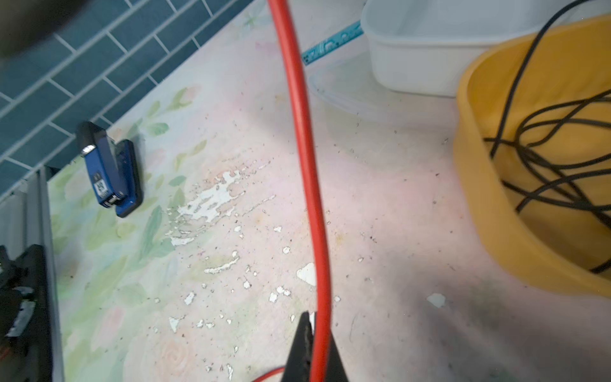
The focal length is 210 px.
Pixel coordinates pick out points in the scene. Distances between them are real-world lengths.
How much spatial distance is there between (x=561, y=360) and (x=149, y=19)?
2.281ft

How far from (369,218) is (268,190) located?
4.52 inches

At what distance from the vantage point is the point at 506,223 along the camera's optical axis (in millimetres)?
110

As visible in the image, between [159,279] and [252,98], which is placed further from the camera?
[252,98]

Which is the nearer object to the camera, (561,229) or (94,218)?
(561,229)

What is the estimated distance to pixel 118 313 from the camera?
9.23 inches

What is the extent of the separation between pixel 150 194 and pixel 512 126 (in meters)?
0.420

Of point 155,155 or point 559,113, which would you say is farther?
point 155,155

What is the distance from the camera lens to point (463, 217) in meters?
0.175

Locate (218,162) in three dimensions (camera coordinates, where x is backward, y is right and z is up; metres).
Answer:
(-0.287, -0.123, 0.046)

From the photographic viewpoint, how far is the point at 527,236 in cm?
10.3

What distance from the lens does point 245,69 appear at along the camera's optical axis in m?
0.365

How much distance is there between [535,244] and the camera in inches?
3.99

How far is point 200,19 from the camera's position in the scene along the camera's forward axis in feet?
1.562

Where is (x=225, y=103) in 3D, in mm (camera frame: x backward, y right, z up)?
(-340, -135, 143)

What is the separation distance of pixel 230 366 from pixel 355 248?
0.460ft

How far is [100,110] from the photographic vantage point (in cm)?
44.4
